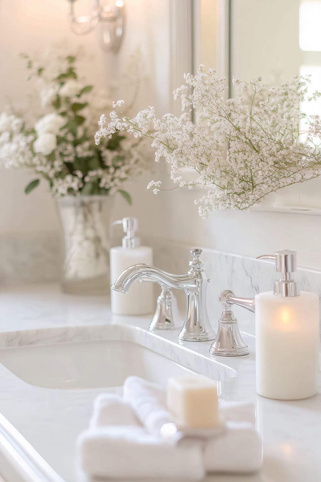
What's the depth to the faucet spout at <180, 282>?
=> 5 feet
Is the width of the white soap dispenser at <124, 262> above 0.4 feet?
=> Nope
